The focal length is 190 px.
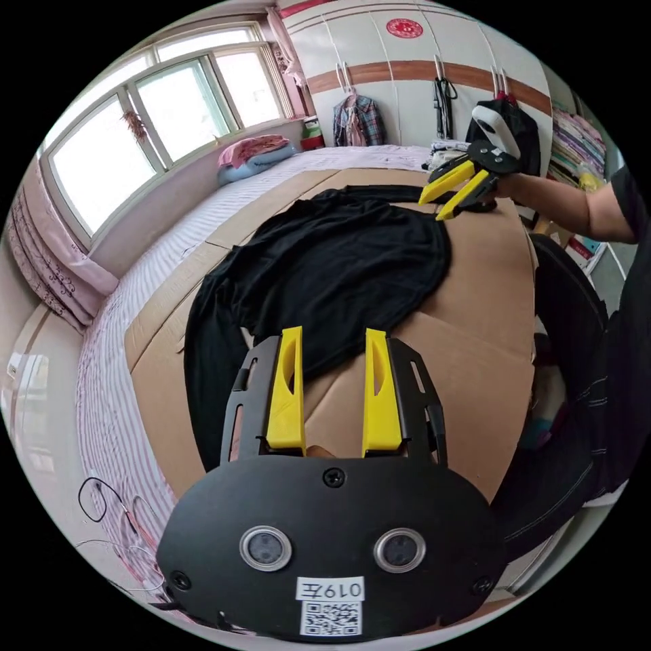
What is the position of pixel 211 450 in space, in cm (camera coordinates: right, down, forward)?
(-21.3, 22.1, 26.6)

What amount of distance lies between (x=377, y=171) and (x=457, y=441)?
1113 mm

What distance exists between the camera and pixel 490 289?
31.4 cm

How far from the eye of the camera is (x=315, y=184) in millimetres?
819

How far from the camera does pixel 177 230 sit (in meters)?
1.22

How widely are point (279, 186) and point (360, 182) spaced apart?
525mm

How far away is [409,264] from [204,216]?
1539 millimetres

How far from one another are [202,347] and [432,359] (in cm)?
48.5

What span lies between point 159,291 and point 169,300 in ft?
0.60

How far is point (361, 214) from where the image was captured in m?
0.50

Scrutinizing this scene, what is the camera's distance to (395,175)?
70.0cm

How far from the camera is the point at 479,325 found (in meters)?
0.28

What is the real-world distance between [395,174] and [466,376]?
37.01 inches

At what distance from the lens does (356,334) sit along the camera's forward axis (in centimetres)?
32.8

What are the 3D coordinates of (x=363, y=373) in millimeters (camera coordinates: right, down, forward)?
(55, 71, 295)

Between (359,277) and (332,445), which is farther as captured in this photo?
(359,277)

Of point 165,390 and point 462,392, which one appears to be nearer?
point 462,392

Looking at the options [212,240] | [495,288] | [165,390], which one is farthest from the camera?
[212,240]

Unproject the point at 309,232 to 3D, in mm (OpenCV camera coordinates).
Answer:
(-53, -271, 491)

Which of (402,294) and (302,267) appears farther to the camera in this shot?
(302,267)

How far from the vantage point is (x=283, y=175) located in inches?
45.17

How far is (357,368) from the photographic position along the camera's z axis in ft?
0.99

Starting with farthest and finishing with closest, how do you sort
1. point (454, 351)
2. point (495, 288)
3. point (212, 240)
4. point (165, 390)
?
point (212, 240)
point (165, 390)
point (495, 288)
point (454, 351)
